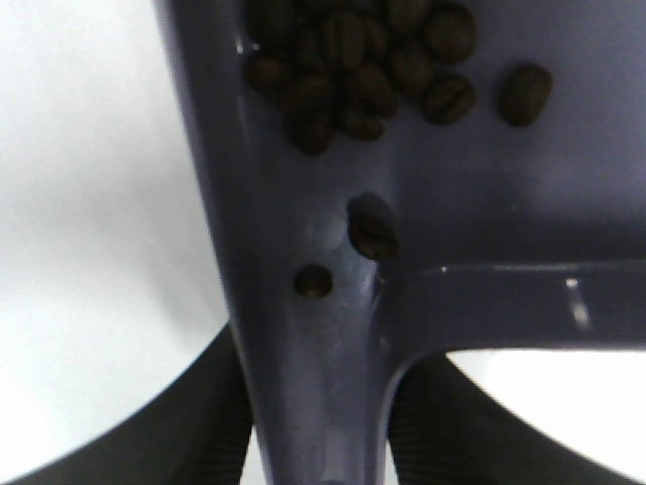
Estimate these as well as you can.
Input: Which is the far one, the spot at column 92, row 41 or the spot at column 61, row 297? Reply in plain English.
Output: The spot at column 61, row 297 sits farther back.
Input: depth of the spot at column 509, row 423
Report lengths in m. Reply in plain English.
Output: 0.075 m from the camera.
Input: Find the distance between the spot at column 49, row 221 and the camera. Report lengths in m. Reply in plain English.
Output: About 0.111 m from the camera.
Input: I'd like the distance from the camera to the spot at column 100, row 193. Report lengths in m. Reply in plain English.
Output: The camera is 0.107 m from the spot at column 100, row 193.
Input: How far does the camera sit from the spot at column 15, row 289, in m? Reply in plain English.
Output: About 0.122 m from the camera.
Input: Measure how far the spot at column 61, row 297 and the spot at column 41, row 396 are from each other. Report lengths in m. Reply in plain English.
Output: Roughly 0.042 m.
